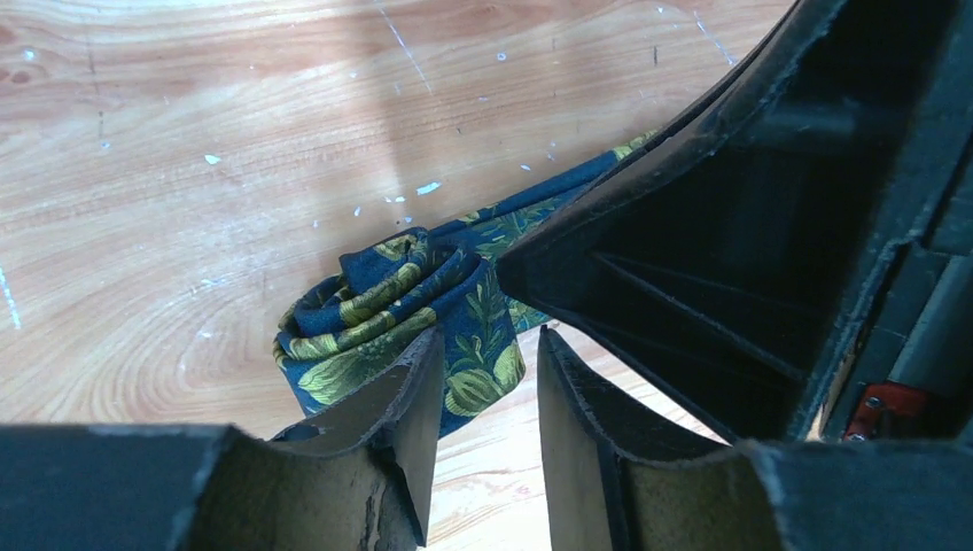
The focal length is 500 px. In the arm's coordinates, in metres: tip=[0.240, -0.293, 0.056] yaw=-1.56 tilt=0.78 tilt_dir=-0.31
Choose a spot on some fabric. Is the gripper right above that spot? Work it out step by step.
Fabric: at (417, 281)
Going straight down, the gripper lands at: (489, 336)
Gap right in the picture ≈ -0.021 m
Gap up in the picture ≈ 0.016 m
Picture right, in the arm's axes = (cos(yaw), sin(yaw)) = (cos(-1.56), sin(-1.56)) = (0.011, -1.000)
Picture up, in the arm's axes = (-sin(yaw), cos(yaw)) = (1.000, 0.011)
Move = gap right · picture right + gap up · picture up = -0.021 · (0.011, -1.000) + 0.016 · (1.000, 0.011) = (0.016, 0.021) m
Goal = tip + move = (0.240, -0.293) + (0.016, 0.021) = (0.256, -0.272) m
Length of the move = √(0.016² + 0.021²) = 0.026 m
Lined up (within 0.02 m)? 0.026 ≥ 0.02, so no
